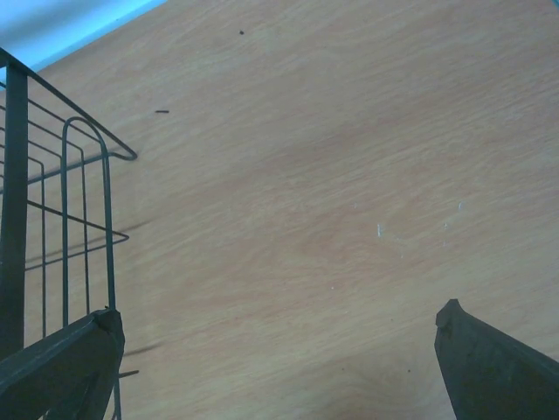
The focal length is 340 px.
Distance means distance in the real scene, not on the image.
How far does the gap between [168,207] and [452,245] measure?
26.4 cm

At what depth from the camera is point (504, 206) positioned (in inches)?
10.54

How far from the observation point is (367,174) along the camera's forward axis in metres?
0.30

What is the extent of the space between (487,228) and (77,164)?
422 millimetres

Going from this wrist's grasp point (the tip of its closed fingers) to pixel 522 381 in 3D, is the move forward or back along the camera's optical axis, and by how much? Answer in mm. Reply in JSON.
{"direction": "back", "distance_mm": 33}

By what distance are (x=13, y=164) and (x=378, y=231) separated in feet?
0.87

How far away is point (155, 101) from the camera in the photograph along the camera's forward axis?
1.286 ft

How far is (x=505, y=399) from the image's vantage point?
2.64 inches

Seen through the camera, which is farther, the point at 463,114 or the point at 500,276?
the point at 463,114

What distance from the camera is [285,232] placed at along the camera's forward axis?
0.31m

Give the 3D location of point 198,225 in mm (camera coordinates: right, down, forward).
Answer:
(-76, 17, 334)

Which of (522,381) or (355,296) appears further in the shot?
(355,296)

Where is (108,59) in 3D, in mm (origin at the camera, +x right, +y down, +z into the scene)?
(-214, -188, 432)

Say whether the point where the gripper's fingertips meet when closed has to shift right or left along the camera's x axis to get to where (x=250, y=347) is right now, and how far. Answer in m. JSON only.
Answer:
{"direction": "left", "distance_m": 0.023}

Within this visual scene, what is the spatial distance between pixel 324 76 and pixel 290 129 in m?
0.06

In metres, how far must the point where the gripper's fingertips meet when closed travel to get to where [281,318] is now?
0.20

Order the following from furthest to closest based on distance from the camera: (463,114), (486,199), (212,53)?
1. (212,53)
2. (463,114)
3. (486,199)

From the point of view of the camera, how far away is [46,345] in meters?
0.07

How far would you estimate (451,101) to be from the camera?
0.988 feet

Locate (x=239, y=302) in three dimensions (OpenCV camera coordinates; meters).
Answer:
(-0.033, 0.083, 0.303)

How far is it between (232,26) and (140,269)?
28.6cm

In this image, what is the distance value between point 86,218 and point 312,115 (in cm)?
26.5

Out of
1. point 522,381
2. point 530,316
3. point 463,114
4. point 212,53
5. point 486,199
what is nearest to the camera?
point 522,381

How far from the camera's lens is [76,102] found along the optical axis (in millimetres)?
427

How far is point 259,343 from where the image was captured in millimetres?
289

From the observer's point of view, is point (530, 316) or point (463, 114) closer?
point (530, 316)

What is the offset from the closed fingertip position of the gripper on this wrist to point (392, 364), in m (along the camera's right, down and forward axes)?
(0.087, 0.085, 0.164)
